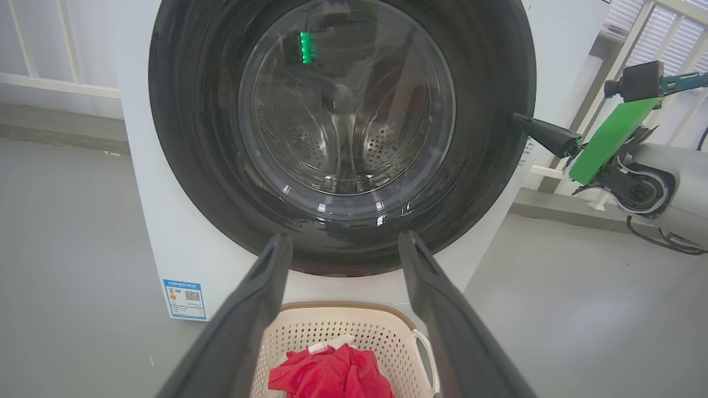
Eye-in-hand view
Of the spot at pixel [191, 126] and the spot at pixel [103, 204], which lies nearer to the camera?

Should be the spot at pixel [191, 126].

Let me check the distance from the large round washing machine door at pixel [193, 139] to the spot at pixel [103, 204].

They're about 84.0 cm apart.

Depth reading at the spot at pixel [566, 370]?

65.0 cm, roughly.

